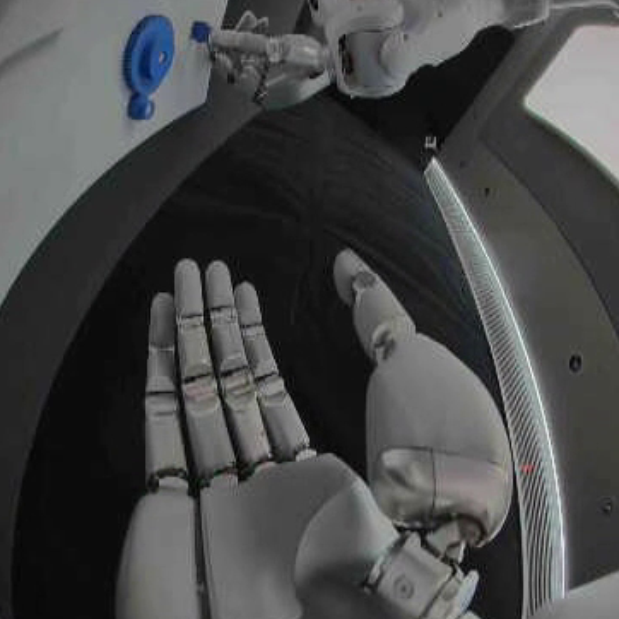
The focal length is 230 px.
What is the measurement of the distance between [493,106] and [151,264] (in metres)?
2.929

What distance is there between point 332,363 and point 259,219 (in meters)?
0.521

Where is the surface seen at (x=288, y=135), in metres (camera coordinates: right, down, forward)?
(-0.144, -0.912, 1.357)

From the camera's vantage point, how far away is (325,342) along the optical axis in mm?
729

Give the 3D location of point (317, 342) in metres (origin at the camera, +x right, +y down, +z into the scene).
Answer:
(0.024, 0.083, 0.716)

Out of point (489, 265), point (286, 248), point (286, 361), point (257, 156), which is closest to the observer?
point (286, 361)

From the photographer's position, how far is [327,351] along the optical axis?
0.717 meters

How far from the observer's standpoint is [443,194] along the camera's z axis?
85.53 inches

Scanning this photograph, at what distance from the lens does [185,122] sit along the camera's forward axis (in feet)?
0.878

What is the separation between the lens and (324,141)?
5.108 feet

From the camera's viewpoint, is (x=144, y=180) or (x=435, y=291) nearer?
(x=144, y=180)

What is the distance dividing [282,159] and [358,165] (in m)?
0.709

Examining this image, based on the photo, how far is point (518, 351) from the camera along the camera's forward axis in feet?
3.548

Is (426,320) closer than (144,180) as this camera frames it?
No

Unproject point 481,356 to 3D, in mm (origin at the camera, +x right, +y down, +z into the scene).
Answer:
(1101, 231, 1217)

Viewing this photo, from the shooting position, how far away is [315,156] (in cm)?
135.8

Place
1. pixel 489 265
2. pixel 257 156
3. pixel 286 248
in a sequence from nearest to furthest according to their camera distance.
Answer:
pixel 286 248 → pixel 257 156 → pixel 489 265

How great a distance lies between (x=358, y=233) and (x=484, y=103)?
222.8 centimetres

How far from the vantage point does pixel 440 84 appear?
186.5cm

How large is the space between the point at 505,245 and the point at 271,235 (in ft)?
5.669

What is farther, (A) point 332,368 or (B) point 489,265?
(B) point 489,265

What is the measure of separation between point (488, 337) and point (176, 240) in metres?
1.857

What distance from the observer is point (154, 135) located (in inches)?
8.45
